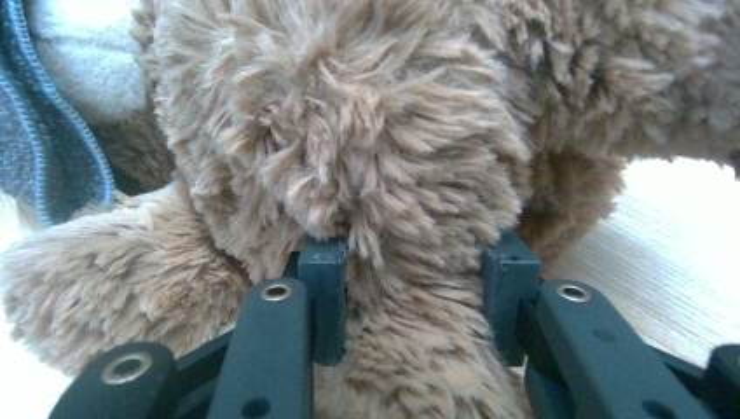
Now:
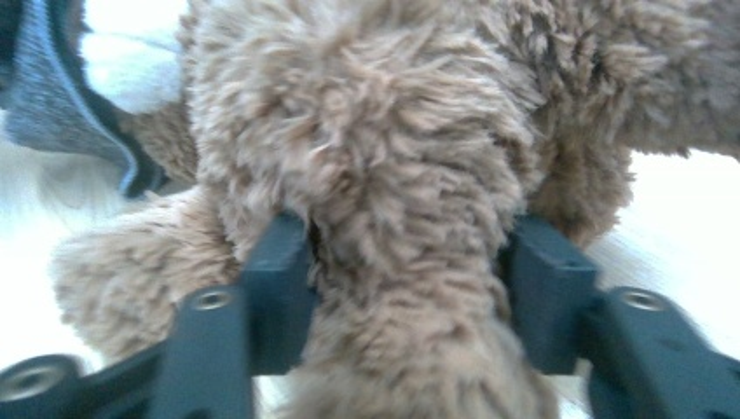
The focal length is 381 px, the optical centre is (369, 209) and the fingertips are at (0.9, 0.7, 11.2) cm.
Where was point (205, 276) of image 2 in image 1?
[177, 283]
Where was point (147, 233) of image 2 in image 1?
[113, 236]
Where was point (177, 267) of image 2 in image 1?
[146, 274]
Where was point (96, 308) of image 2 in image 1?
[52, 321]
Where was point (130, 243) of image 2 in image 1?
[93, 248]
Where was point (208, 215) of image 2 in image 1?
[183, 216]
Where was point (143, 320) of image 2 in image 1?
[107, 333]
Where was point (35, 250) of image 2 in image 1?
out of view
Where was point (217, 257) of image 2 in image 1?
[191, 261]
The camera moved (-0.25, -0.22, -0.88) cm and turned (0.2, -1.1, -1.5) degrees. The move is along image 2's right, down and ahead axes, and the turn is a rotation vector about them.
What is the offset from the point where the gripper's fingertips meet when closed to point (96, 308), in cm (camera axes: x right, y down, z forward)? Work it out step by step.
In image 1: (52, 321)
Lens distortion: small
Corrected for the turn = (52, 321) rotated by (-0.2, 1.1, 1.5) degrees = (61, 313)
Disparity in x = 61 − 96 = -35 px
Pixels from centre = 61 − 369 = -308 px
Depth = (focal length × move right − pixels from centre × move ahead) / disparity = (381 × (-0.25) − (-308) × (-0.88)) / (-35) = (-95.25 − 271.04) / (-35) = -366.29 / (-35) = 10.5 cm
Right of the camera = (x − centre x) × depth / focal length = (96 − 369) × 10.5 / 381 = -7.5 cm
Down from the camera = (y − centre y) × depth / focal length = (308 − 209) × 10.5 / 381 = 2.7 cm
From the fingertips = (right, down, depth) − fingertips = (-7.5, 2.7, 10.5) − (0.9, 0.7, 11.2) = (-8.4, 2.0, -0.7) cm
Between the fingers? no
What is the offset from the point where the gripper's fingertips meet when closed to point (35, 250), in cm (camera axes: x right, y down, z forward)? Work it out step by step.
In image 1: out of view, so can't triangulate
Depth by eye ≈ 18.9 cm
Right of the camera = (x − centre x) × depth / focal length = (35 − 369) × 18.9 / 381 = -16.6 cm
Down from the camera = (y − centre y) × depth / focal length = (250 − 209) × 18.9 / 381 = 2.0 cm
From the fingertips = (right, down, depth) − fingertips = (-16.6, 2.0, 18.9) − (0.9, 0.7, 11.2) = (-17.5, 1.3, 7.7) cm
Between the fingers? no
